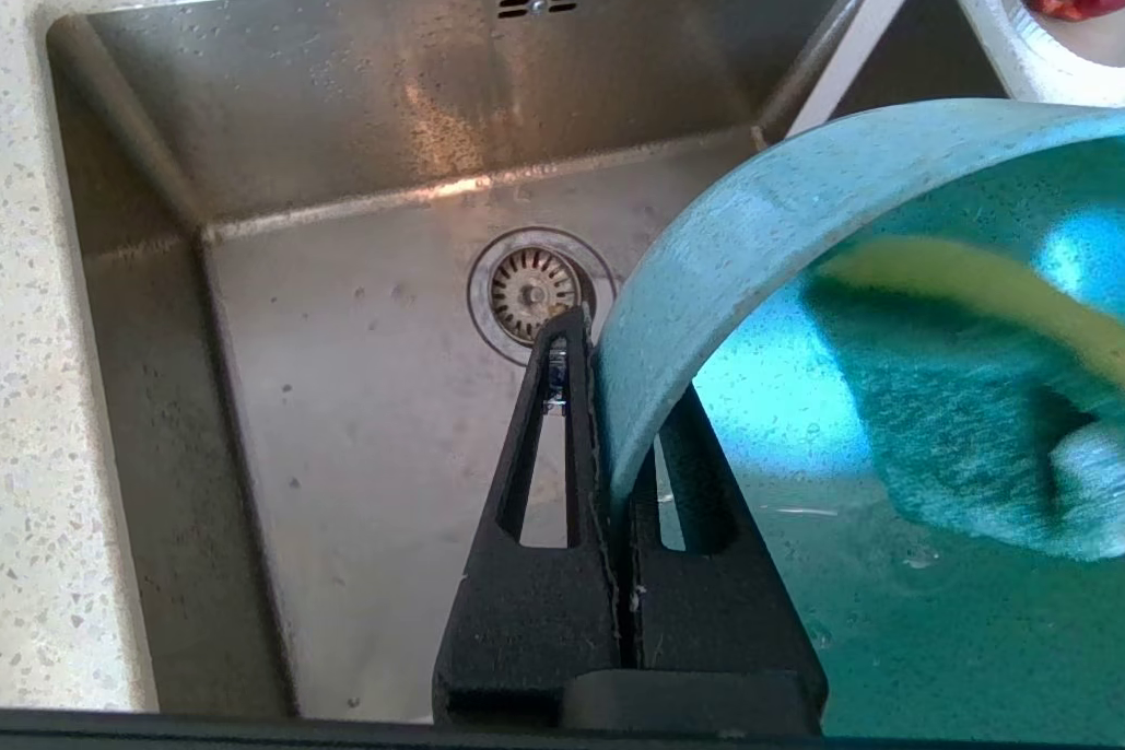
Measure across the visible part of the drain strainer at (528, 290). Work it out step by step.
Real span ≈ 7.3 cm
Endpoints: (496, 319), (564, 259)
Apparent span = √((564 - 496)² + (319 - 259)²) = 91 px
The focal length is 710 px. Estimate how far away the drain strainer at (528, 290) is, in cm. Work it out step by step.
Depth = focal length · real span / apparent span = 710 · 7.3 / 91 = 57.0 cm
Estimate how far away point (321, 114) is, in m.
0.441
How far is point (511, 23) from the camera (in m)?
0.417
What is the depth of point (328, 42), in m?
0.391
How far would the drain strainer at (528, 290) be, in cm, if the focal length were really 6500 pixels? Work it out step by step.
Depth = focal length · real span / apparent span = 6500 · 7.3 / 91 = 521.4 cm
